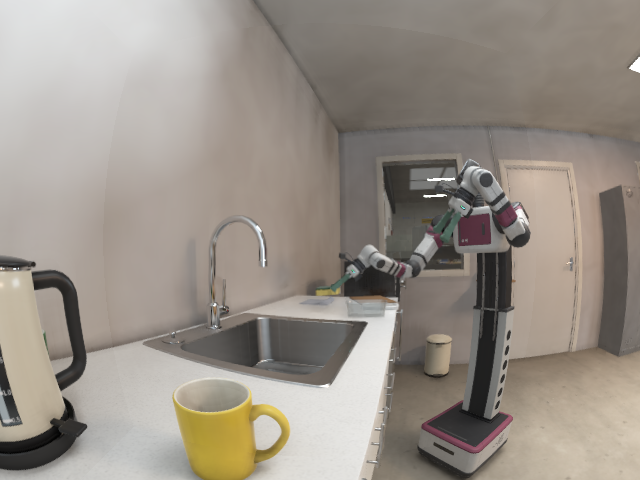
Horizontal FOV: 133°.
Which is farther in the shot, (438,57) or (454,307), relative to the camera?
(454,307)

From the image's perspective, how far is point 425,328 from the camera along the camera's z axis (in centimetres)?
258.4

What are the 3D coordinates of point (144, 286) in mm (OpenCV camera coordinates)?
(-482, 128, 645)

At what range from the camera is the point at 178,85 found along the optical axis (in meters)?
0.735

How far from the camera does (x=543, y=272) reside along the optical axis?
2233 mm

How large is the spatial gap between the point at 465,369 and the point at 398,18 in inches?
117.55

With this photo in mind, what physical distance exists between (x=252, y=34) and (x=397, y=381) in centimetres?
281.5

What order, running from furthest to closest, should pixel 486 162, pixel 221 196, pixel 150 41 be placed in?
pixel 486 162 > pixel 221 196 > pixel 150 41

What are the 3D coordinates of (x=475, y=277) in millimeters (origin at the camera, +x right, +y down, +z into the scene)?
(1570, 379, 2466)

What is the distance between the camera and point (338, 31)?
1.409m

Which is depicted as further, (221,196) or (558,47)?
(558,47)

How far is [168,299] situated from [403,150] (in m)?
2.695

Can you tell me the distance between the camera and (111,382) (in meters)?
0.347

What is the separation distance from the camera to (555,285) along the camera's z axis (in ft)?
7.129

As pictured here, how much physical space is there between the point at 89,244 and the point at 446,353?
2630 millimetres

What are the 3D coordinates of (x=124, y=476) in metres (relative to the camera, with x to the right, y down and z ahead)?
(-0.199, 0.241, 0.154)

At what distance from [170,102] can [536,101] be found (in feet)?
9.482

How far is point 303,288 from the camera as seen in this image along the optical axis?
183.1cm

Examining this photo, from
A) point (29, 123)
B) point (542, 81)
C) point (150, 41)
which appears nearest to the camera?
point (29, 123)

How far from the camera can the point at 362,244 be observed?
9.314ft

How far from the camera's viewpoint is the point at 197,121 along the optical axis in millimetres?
849

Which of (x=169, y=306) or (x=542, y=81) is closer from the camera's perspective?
(x=169, y=306)

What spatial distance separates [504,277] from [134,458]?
1.436m
